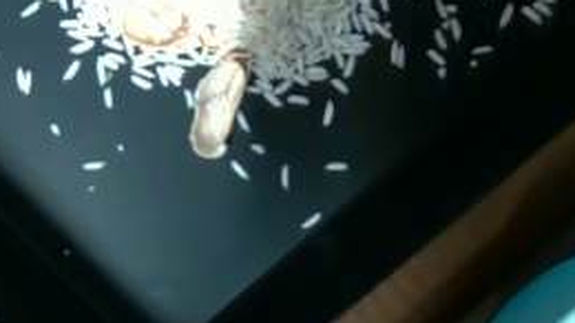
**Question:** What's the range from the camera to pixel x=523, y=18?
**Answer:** Approx. 22.1 cm

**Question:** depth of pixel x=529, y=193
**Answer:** Approx. 23.3 cm

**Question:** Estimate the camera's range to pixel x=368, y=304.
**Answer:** Approx. 23.2 cm

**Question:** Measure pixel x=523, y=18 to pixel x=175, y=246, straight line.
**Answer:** Approx. 12.1 cm

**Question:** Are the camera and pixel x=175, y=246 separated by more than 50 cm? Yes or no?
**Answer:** No

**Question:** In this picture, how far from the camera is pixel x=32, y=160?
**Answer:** Approx. 20.7 cm

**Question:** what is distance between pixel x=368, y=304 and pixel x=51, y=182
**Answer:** Approx. 10.6 cm

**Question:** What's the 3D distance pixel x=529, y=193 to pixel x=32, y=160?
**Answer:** Approx. 15.2 cm

